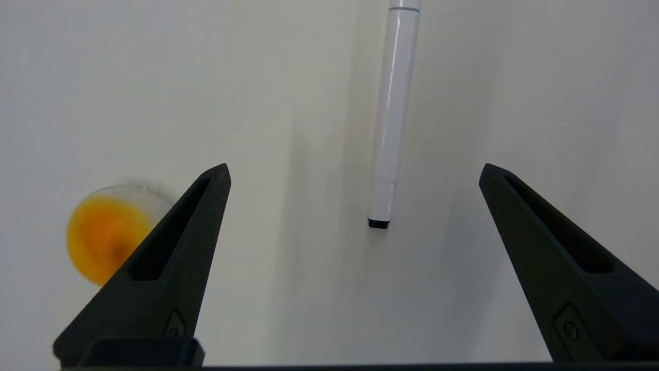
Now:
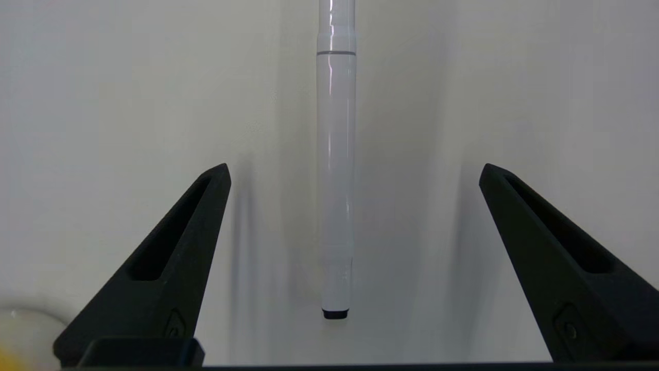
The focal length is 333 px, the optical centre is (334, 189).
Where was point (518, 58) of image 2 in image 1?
[557, 25]
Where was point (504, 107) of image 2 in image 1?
[540, 66]
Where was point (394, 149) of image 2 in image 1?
[442, 94]
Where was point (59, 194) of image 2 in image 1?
[181, 107]
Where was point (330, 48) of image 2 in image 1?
[400, 5]
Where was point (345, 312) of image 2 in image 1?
[387, 223]
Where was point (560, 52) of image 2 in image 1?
[596, 22]
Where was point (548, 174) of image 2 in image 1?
[573, 128]
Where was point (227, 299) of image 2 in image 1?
[292, 205]
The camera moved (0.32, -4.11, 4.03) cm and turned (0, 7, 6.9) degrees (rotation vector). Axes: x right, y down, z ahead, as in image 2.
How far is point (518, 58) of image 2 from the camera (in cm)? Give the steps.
In image 1: (557, 25)
Lens distortion: small
With the camera's turn undone = (557, 25) rotated by (0, -7, -6.9) degrees = (483, 14)
Shift in y = 14 - 58 = -44 px
Pixels from centre = 14 - 189 = -175 px
Depth = (focal length * move down - pixels from centre * move ahead) / shift = (333 * (-4.11) - (-175) * 4.03) / (-44) = (-1368.63 - (-705.25)) / (-44) = -663.38 / (-44) = 15.1 cm
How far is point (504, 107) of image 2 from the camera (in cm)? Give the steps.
In image 1: (540, 66)
Lens distortion: small
With the camera's turn undone = (540, 66) rotated by (0, -7, -6.9) degrees = (473, 53)
Shift in y = 53 - 107 = -54 px
Pixels from centre = 53 - 189 = -136 px
Depth = (focal length * move down - pixels from centre * move ahead) / shift = (333 * (-4.11) - (-136) * 4.03) / (-54) = (-1368.63 - (-548.08)) / (-54) = -820.55 / (-54) = 15.2 cm
